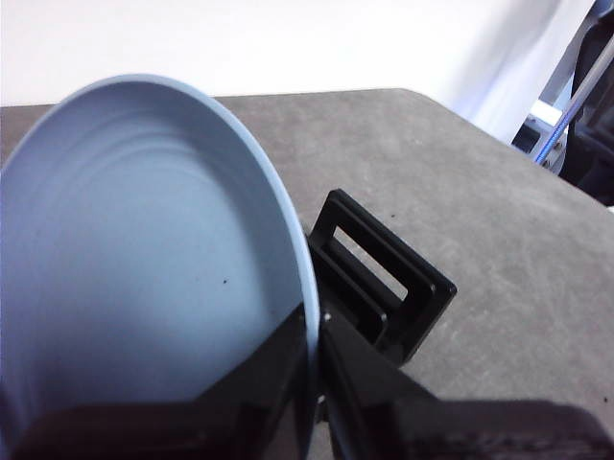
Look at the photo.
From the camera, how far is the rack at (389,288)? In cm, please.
From where the picture was taken, the rack at (389,288) is about 31.3 centimeters away.
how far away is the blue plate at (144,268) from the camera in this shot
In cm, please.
The blue plate at (144,268) sits 16.8 centimeters from the camera.
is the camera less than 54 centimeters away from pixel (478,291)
Yep.
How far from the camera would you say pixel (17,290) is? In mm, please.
The estimated depth of pixel (17,290) from the camera is 179 millimeters.
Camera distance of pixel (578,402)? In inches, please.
Measured from the camera, pixel (578,402) is 13.3 inches away.
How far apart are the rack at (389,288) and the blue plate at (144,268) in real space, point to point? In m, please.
Taking depth into account, the rack at (389,288) and the blue plate at (144,268) are 0.190 meters apart.
